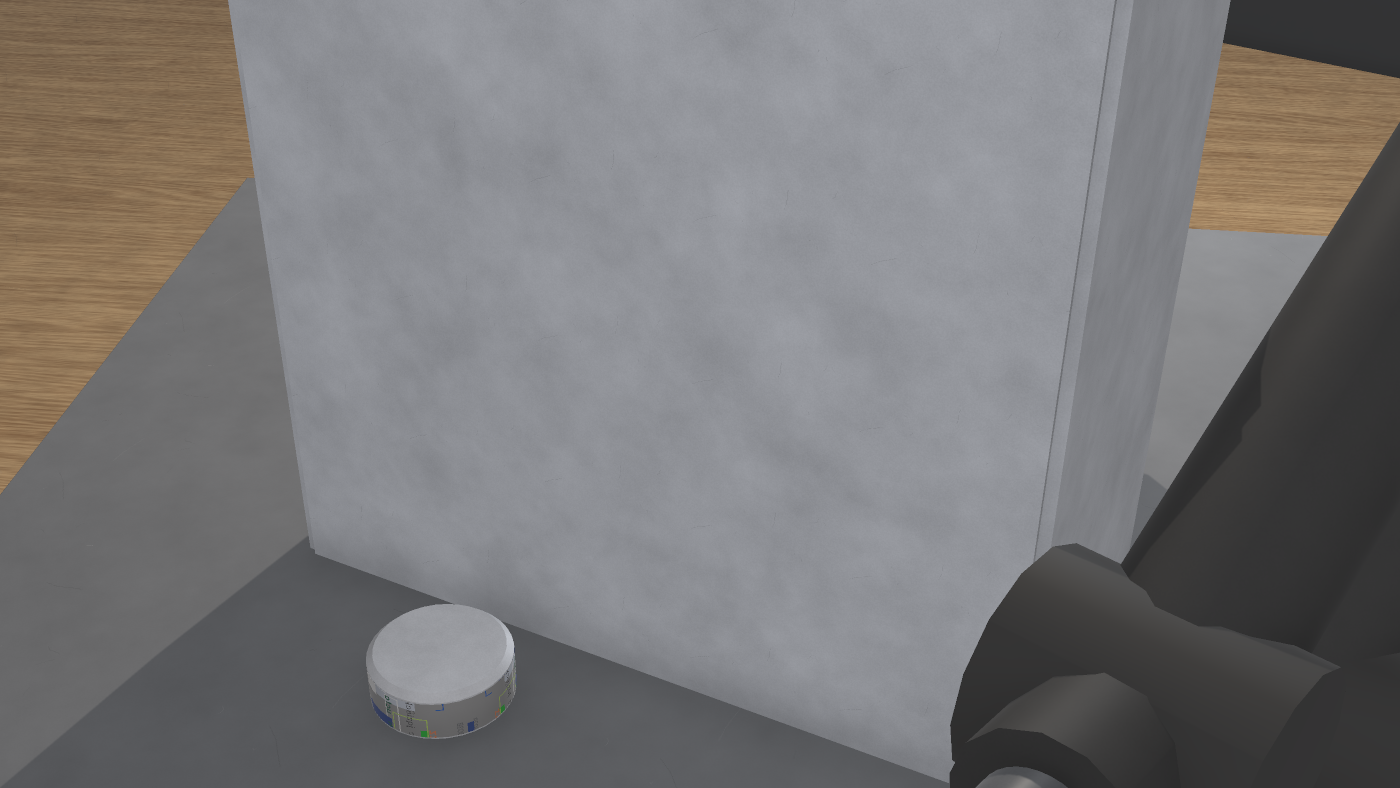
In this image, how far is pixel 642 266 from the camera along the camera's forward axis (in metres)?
0.849

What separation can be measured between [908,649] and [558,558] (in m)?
0.219

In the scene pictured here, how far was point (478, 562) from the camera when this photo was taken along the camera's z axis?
102.1 centimetres

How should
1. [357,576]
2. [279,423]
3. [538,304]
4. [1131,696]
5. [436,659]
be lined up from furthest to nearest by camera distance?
[279,423] > [357,576] > [436,659] > [538,304] > [1131,696]

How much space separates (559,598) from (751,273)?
28.0cm

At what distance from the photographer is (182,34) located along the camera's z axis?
3.986 meters

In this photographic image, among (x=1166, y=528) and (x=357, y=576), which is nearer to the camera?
(x=1166, y=528)

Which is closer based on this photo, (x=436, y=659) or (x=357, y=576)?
(x=436, y=659)

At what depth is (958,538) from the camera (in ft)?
2.753

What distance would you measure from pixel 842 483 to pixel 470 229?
0.784 ft

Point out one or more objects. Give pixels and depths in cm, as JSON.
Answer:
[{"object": "can", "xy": [441, 671], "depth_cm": 94.7}]

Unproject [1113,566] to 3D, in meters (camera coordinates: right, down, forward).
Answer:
(0.144, 0.060, 0.583)

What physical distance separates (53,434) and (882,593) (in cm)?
65.5

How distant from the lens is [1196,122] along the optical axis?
2.907ft

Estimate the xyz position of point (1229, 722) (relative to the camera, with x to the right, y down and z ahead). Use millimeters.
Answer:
(164, 102, 519)

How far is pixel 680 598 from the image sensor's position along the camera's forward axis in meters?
0.954

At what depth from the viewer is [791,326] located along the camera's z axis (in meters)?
0.824

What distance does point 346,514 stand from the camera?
1058mm
